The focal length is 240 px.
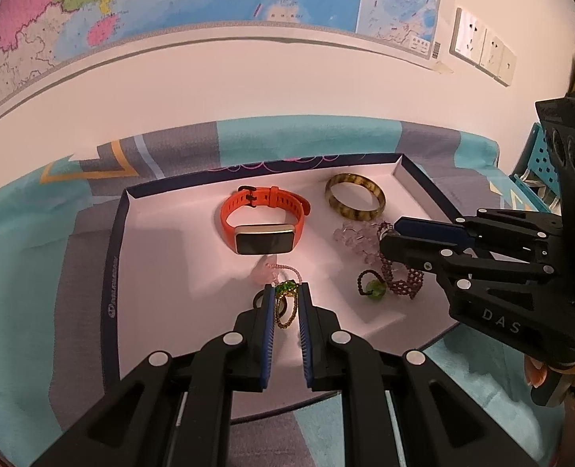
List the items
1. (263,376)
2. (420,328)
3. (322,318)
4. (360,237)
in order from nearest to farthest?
1. (263,376)
2. (322,318)
3. (420,328)
4. (360,237)

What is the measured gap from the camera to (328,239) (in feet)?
0.646

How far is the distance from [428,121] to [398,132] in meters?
0.087

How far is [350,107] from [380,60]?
81 mm

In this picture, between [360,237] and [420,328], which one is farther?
[360,237]

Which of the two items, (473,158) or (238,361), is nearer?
(238,361)

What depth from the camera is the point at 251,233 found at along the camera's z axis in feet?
0.535

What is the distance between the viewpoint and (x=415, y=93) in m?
0.282

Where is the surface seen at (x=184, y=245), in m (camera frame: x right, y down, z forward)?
(-0.080, 0.010, 0.179)

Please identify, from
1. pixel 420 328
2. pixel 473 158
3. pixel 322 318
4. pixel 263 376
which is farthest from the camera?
pixel 473 158

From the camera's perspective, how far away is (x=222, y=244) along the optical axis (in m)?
0.184

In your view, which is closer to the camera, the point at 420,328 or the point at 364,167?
the point at 420,328

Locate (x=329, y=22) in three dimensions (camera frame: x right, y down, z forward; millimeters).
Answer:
(47, -231, 189)

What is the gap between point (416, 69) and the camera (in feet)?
0.831

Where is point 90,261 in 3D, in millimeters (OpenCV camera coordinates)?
(-168, 25, 157)

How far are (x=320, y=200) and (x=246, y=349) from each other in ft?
0.566

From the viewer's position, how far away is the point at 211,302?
0.500 ft

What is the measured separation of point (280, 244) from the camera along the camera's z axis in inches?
6.86

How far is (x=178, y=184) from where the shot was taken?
0.196m

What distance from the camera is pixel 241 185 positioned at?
21.7 cm

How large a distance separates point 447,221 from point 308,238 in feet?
0.486

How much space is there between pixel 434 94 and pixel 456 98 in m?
0.065

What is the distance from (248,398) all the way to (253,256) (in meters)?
0.101
